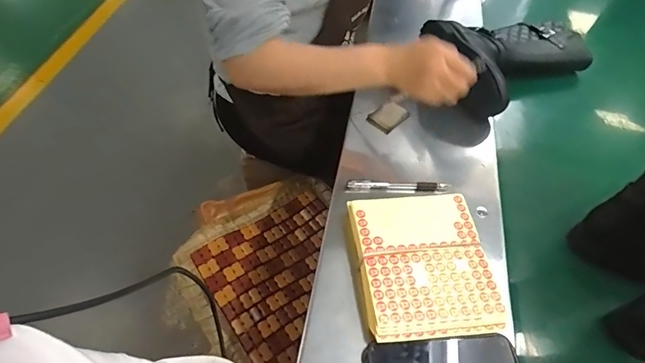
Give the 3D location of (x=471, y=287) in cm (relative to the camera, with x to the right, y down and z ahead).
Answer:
(17.9, 12.7, 50.7)

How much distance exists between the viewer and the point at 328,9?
29.06 inches

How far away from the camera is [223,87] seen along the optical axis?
34.40 inches

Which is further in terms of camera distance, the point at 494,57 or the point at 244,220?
the point at 244,220

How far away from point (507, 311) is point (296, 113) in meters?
0.518

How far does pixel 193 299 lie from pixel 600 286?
2.139 feet

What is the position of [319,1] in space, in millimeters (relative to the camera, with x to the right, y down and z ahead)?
(-4, -305, 720)

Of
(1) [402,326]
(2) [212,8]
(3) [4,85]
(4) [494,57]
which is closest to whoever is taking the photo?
(1) [402,326]

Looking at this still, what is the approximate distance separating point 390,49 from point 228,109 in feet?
1.424

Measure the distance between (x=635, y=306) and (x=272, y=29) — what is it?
1.967 feet

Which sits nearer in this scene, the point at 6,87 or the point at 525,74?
the point at 525,74

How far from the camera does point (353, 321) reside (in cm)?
49.3

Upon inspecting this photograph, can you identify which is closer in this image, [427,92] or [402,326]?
[402,326]

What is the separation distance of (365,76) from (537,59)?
0.394 meters

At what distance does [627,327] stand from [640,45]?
1.386 meters

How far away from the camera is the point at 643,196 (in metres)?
0.522

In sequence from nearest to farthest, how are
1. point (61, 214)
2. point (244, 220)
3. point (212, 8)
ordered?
point (212, 8) → point (244, 220) → point (61, 214)

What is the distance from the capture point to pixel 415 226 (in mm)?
549

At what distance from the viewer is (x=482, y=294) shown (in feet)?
1.647

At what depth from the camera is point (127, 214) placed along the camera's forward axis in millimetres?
1959

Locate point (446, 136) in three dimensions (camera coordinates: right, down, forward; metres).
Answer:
(0.213, -0.078, 0.731)

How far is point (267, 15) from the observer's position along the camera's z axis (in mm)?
615

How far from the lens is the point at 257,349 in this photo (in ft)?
2.328
